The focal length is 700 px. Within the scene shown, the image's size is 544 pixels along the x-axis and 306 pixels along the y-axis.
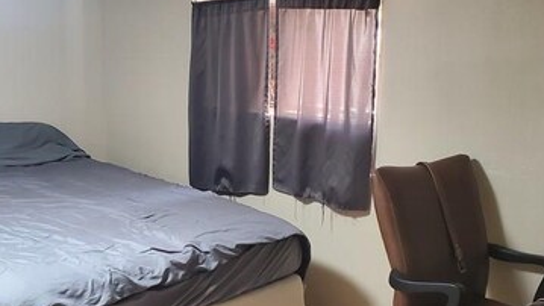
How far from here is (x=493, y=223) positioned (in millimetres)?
3251

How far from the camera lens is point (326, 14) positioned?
3.65 meters

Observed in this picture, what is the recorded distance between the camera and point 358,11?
353 centimetres

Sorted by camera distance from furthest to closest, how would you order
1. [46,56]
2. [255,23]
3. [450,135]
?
[46,56] → [255,23] → [450,135]

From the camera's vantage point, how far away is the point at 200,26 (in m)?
4.25

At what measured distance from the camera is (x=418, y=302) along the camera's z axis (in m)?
2.94

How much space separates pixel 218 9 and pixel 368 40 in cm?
104

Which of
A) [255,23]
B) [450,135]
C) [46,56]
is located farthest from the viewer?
[46,56]

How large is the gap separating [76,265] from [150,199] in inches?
42.6

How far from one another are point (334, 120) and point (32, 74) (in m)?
2.22

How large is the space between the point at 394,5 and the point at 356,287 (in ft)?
4.80

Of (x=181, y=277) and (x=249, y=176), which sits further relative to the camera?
(x=249, y=176)

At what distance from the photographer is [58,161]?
4520 millimetres

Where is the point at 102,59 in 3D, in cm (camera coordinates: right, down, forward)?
(-124, -68, 501)

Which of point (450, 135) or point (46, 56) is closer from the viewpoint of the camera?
point (450, 135)

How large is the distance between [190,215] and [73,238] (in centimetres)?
63

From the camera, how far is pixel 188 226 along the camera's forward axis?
10.6ft

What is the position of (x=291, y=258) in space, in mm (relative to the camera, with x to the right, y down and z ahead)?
(90, 495, 3310)

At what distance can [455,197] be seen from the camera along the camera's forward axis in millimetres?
3088

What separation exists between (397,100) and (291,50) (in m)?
0.69

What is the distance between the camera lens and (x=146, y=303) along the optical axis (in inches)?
106

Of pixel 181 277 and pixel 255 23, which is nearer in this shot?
pixel 181 277

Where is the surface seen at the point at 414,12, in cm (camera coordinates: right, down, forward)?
(67, -66, 339)
